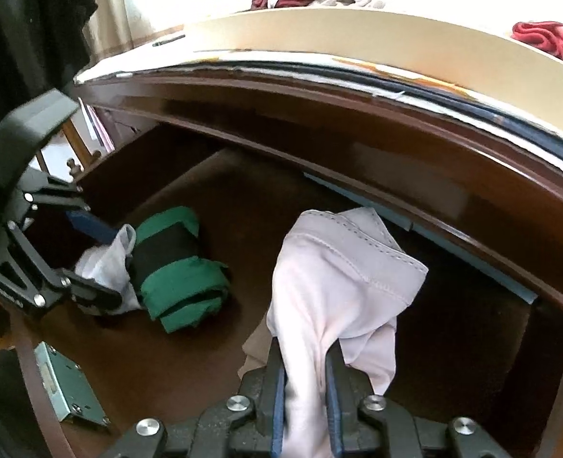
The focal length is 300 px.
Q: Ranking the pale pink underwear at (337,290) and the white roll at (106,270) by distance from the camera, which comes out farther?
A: The white roll
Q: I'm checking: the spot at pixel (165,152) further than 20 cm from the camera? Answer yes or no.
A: Yes
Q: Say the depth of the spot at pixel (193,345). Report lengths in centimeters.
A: 18.5 cm
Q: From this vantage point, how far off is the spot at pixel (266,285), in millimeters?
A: 214 mm
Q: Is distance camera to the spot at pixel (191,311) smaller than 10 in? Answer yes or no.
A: Yes
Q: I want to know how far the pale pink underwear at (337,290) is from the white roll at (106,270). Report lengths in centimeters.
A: 18.3 cm
